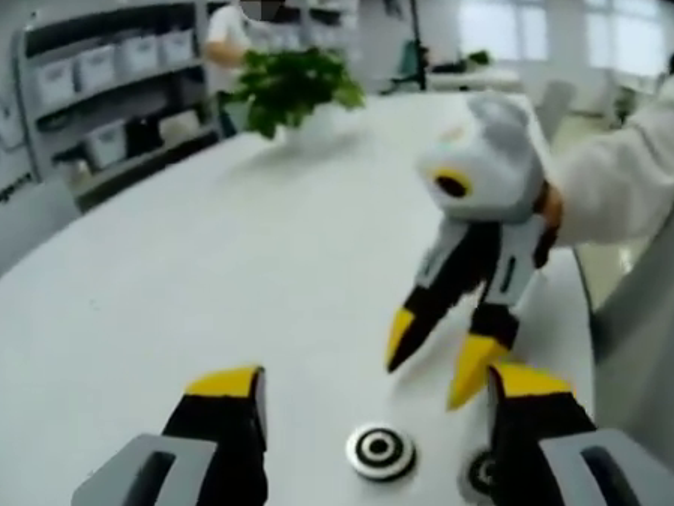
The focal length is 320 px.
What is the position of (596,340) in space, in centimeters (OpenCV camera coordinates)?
(23.8, 9.0, 21.7)

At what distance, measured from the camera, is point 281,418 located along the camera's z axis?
8.78 inches

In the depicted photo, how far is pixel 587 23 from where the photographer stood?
2666 millimetres

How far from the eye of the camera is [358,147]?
80.6 cm

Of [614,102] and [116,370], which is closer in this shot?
[116,370]

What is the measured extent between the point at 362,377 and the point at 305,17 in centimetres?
371.3

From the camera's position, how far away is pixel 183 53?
1.787 metres

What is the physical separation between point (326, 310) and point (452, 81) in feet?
10.678

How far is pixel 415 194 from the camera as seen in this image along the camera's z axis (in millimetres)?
514

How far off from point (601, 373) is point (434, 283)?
7.20 inches

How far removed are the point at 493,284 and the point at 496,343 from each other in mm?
39

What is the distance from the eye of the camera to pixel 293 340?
29.3cm

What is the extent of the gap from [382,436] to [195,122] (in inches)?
107.39

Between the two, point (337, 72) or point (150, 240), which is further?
point (337, 72)

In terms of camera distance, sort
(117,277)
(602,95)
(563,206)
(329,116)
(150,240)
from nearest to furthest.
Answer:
(563,206)
(117,277)
(150,240)
(329,116)
(602,95)

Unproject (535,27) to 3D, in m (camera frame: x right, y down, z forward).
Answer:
(2.928, -3.351, 3.197)

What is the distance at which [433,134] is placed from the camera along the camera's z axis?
2.705 feet

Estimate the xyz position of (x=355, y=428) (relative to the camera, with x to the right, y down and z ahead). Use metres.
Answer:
(0.010, 0.129, 0.207)

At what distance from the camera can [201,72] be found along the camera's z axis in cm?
247.5

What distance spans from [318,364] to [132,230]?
556 mm

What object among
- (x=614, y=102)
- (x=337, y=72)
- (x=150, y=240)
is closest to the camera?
(x=150, y=240)

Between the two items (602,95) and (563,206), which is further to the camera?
(602,95)

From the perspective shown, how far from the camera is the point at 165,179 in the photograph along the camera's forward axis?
0.898 m
